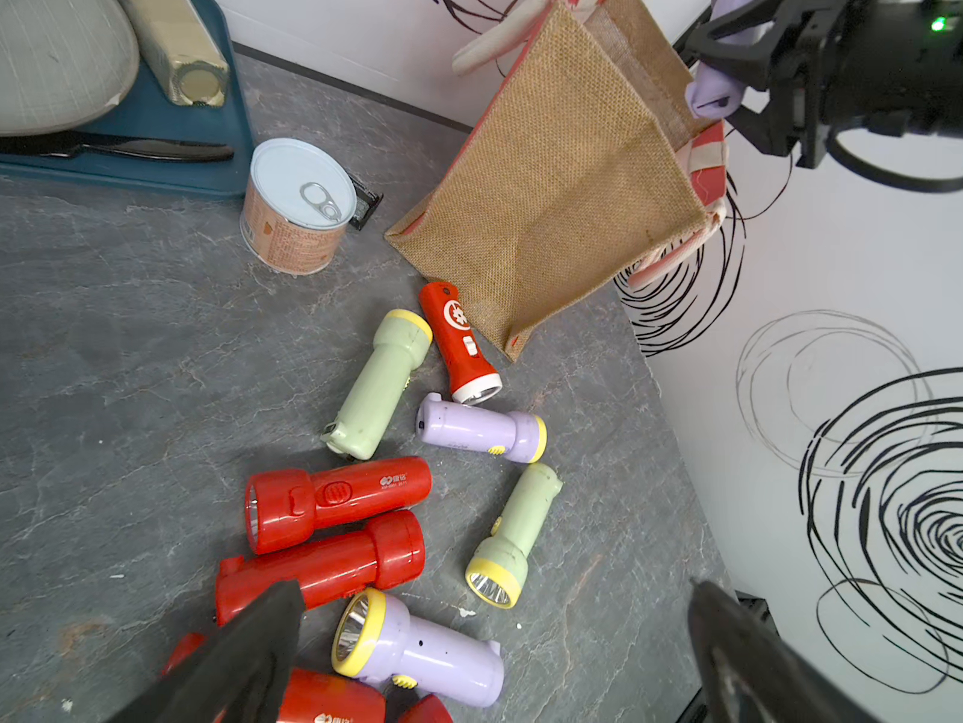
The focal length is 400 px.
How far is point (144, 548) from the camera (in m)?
0.23
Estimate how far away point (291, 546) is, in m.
0.25
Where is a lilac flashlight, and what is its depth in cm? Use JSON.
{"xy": [452, 425], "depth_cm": 34.1}
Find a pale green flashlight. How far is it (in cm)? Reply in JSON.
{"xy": [496, 570], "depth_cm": 31.0}
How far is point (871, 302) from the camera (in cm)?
47.5
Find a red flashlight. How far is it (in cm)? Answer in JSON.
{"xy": [376, 555], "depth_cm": 26.7}
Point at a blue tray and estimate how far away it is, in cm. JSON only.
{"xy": [147, 116], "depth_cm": 31.1}
